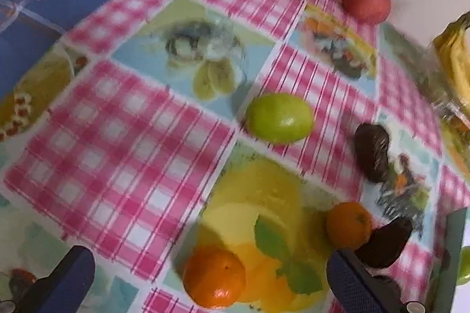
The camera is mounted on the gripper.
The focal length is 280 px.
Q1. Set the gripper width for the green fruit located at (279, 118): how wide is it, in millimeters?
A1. About 35 millimeters.

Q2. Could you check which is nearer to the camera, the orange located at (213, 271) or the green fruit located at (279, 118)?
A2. That's the orange.

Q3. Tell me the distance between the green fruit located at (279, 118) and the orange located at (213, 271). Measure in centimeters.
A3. About 10.7 centimeters, straight-line.

